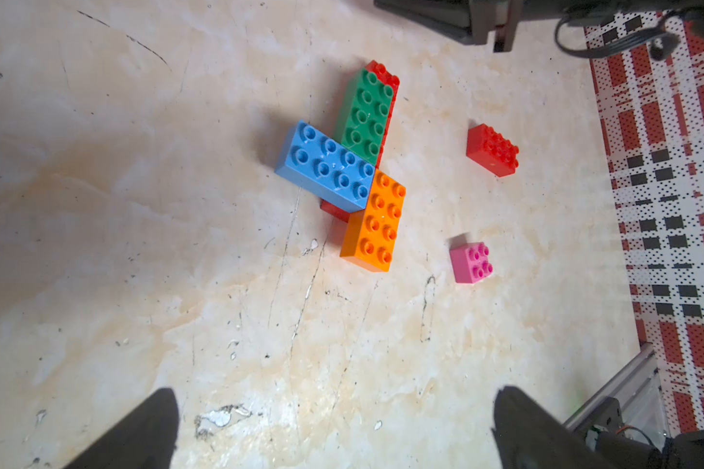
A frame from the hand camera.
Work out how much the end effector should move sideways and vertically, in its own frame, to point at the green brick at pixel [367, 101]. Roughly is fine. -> right 24 millimeters / up 54 millimeters
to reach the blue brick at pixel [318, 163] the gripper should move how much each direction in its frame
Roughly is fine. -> left 10 millimeters / up 26 millimeters / forward 136 millimeters
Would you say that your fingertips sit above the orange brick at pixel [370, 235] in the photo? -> no
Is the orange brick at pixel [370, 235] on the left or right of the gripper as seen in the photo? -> right
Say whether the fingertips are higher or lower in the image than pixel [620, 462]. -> higher
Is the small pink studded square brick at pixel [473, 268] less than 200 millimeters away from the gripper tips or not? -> no
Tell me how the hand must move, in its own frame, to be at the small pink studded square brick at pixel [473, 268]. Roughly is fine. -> right 132 millimeters / down 89 millimeters / forward 196 millimeters
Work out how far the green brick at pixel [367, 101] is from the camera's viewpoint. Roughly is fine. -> approximately 239 millimeters
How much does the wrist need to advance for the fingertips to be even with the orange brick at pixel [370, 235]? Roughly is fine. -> approximately 135 millimeters
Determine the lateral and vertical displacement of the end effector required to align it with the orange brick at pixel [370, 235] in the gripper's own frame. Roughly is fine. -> right 25 millimeters / down 22 millimeters
